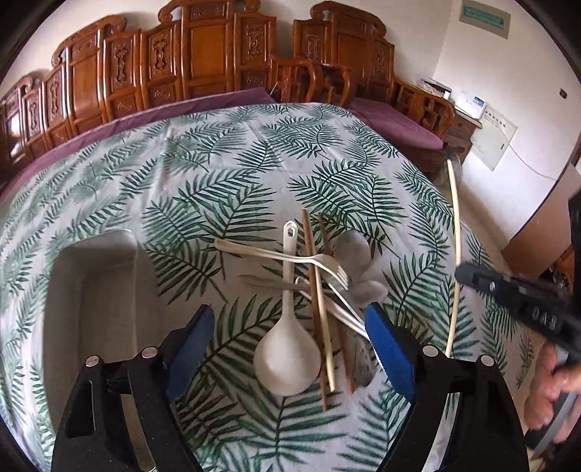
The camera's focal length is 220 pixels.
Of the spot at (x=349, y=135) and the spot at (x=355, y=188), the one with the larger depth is the spot at (x=349, y=135).
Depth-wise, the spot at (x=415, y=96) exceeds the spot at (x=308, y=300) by 73.7 cm.
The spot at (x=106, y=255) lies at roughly 18.1 cm from the camera.
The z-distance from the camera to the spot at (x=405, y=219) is 30.3 cm.
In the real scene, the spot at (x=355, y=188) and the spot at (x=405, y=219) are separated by 9.0 cm, point to point.
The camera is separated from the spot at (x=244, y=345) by 17.9 cm.
